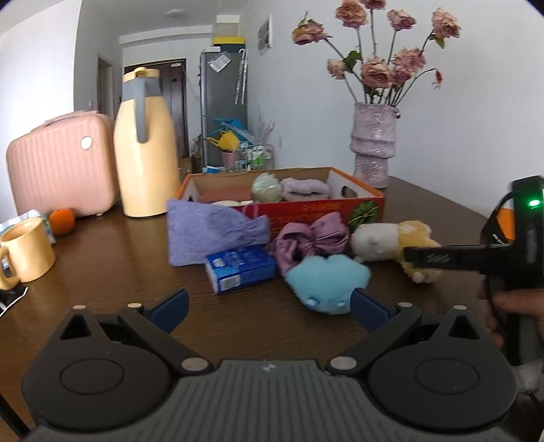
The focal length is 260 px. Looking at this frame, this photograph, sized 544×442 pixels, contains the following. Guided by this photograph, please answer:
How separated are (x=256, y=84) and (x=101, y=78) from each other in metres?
2.542

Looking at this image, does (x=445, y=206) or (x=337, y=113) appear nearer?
(x=445, y=206)

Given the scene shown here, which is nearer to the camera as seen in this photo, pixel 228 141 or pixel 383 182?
pixel 383 182

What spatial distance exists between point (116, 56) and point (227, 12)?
2032mm

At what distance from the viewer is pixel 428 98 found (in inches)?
24.12

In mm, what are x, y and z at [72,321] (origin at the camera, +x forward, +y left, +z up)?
(66, 71, -34)

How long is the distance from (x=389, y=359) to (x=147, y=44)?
17.148 feet

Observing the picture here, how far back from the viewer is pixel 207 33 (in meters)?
3.443

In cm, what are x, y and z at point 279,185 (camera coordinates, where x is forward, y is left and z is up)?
(52.7, -2.0, 8.7)

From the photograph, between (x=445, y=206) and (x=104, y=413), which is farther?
(x=445, y=206)

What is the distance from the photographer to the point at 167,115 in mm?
466

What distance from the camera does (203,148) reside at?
3.030m

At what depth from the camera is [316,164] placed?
148.3cm

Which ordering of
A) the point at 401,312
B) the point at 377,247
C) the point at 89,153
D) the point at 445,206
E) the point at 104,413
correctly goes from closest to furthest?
the point at 104,413
the point at 401,312
the point at 377,247
the point at 89,153
the point at 445,206

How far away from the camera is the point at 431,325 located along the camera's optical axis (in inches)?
2.89

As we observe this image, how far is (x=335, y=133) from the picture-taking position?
123.5cm

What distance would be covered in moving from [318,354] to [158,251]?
28.1 cm

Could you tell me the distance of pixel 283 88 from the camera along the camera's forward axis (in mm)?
1770

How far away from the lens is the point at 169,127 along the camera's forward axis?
1.548 ft

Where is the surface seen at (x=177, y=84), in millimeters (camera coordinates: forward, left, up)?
(3915, 1697, 2619)

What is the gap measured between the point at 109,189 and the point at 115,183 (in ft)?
0.070

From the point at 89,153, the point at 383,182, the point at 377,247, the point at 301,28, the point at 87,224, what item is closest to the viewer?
the point at 377,247

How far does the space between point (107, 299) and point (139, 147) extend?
0.990 ft
